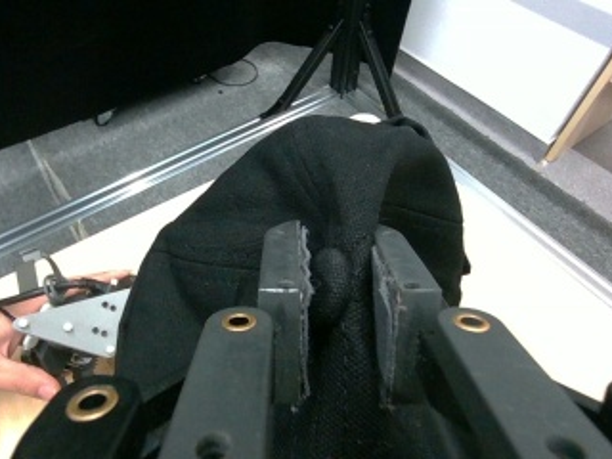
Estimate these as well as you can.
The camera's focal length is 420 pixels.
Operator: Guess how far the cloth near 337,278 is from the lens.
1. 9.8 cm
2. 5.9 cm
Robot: 1
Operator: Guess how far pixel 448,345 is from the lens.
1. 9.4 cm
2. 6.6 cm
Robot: 2
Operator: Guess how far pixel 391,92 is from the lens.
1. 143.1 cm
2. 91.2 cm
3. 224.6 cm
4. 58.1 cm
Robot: 1
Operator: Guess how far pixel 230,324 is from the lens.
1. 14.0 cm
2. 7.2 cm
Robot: 2
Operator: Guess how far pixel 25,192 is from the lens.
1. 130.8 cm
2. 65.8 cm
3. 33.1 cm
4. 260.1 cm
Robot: 1
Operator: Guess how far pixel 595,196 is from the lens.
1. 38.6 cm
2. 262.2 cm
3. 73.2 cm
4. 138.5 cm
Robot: 4
